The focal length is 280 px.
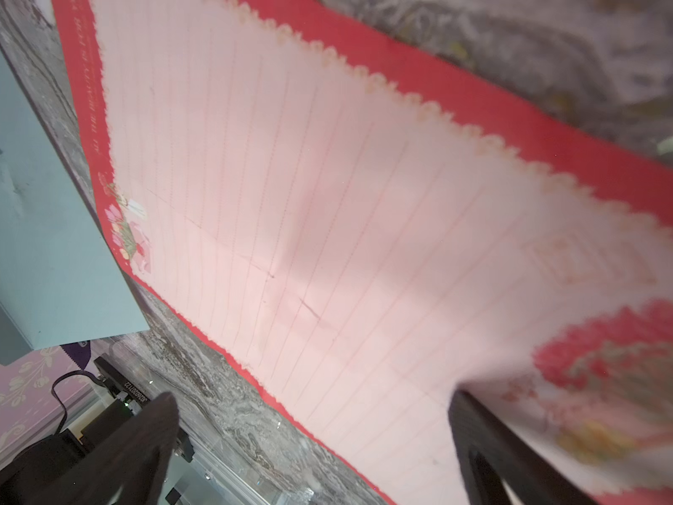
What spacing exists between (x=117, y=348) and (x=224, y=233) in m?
0.312

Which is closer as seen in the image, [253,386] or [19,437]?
[253,386]

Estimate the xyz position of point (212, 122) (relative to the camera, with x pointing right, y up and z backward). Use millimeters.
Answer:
(-42, 41, -92)

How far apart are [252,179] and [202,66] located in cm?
3.5

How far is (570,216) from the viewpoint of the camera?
62mm

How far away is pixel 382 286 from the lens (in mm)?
93

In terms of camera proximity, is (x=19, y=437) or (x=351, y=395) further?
(x=19, y=437)

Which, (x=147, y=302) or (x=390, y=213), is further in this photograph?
(x=147, y=302)

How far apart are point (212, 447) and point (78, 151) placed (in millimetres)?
302

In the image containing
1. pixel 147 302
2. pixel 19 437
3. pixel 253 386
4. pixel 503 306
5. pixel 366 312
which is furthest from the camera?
pixel 19 437

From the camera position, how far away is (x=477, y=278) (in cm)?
7.7

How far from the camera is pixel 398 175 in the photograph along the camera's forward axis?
73 mm

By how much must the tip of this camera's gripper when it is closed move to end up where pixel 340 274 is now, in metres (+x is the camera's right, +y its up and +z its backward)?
(0.009, 0.042, -0.003)

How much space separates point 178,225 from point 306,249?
0.073 meters

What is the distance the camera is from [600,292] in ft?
0.218

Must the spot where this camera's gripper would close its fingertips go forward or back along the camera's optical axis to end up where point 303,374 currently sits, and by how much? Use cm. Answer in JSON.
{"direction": "forward", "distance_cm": 4.6}

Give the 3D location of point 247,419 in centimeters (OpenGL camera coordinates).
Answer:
(-6.8, -11.8, -21.0)

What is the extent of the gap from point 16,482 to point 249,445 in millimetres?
291

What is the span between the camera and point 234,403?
0.690 ft

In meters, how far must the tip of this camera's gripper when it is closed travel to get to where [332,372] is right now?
0.033

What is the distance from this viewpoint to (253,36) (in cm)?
7.3

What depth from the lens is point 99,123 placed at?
0.403 ft

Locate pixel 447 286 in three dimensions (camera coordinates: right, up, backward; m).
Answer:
(0.030, -0.009, -0.082)

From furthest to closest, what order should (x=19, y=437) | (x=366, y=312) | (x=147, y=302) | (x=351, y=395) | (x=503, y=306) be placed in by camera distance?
1. (x=19, y=437)
2. (x=147, y=302)
3. (x=351, y=395)
4. (x=366, y=312)
5. (x=503, y=306)

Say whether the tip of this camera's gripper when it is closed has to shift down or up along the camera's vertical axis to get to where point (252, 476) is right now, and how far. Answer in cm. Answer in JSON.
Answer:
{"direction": "down", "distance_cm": 16.1}

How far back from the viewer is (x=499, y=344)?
0.084 m

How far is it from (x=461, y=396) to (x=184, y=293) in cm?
14.8
